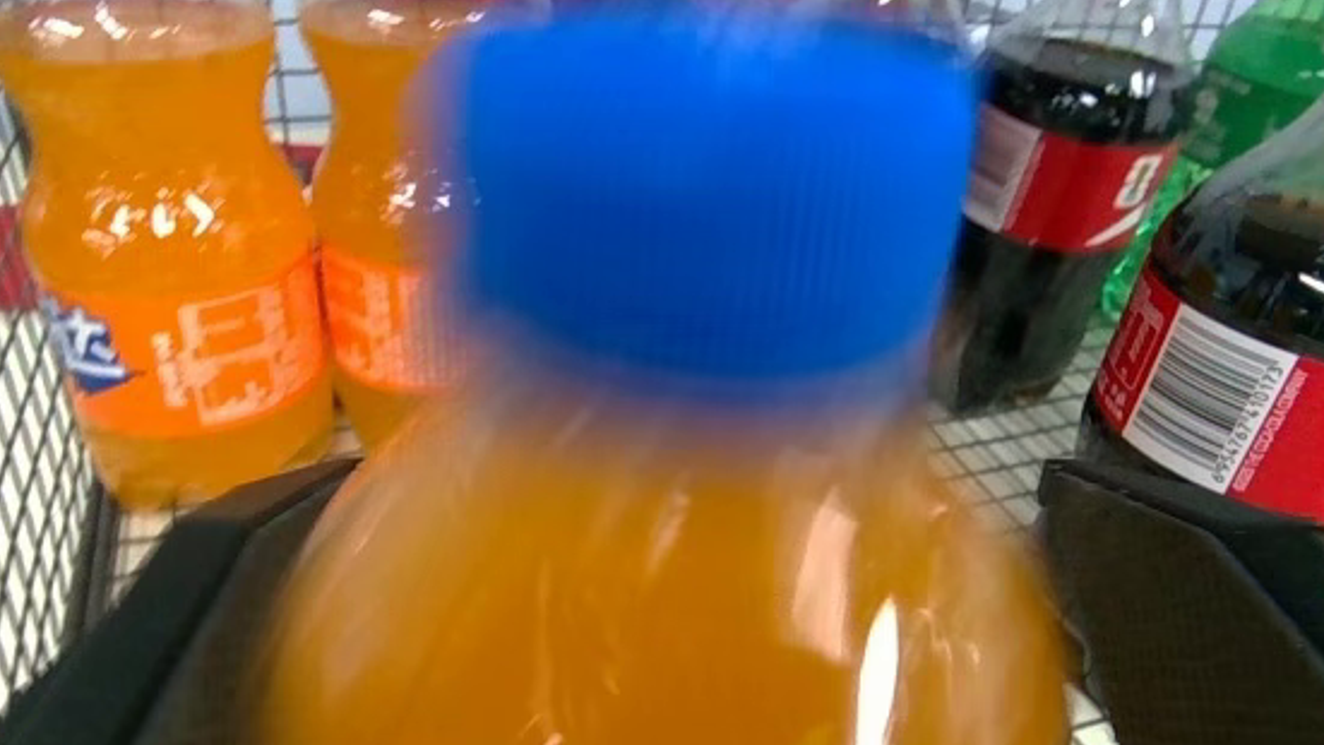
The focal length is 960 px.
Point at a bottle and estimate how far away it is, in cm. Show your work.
Pixel: (126, 34)
Edges: (30, 181), (264, 125)
Span in pixels = sqrt((264 - 30)^2 + (181 - 125)^2) = 241 px
Real span ≈ 5.1 cm
Distance = focal length * real span / span in pixels = 960 * 5.1 / 241 = 20.3 cm
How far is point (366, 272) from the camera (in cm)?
23.7
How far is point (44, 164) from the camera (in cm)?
20.6
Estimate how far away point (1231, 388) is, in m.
0.193
